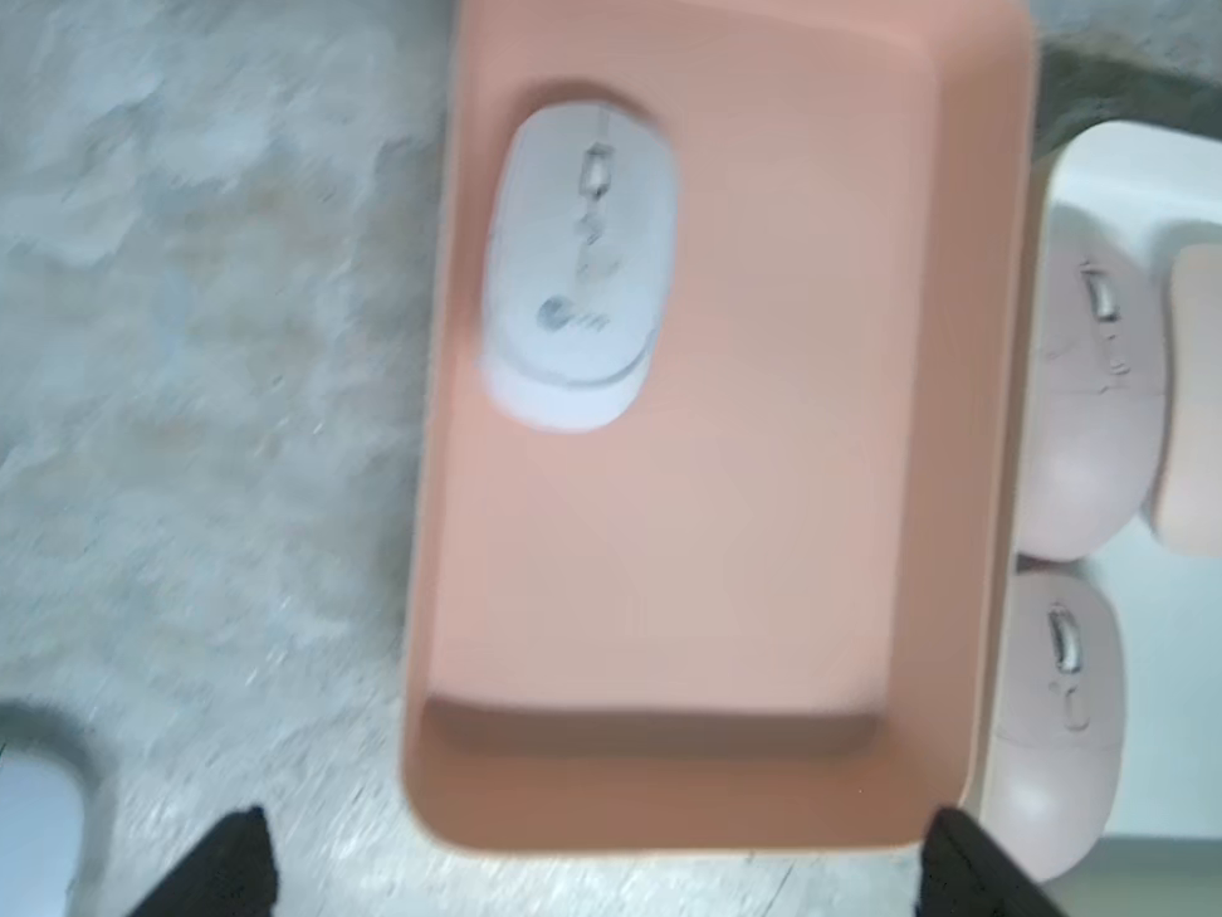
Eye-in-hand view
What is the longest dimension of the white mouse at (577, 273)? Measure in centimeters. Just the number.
10.0
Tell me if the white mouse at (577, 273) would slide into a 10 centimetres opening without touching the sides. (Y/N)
Y
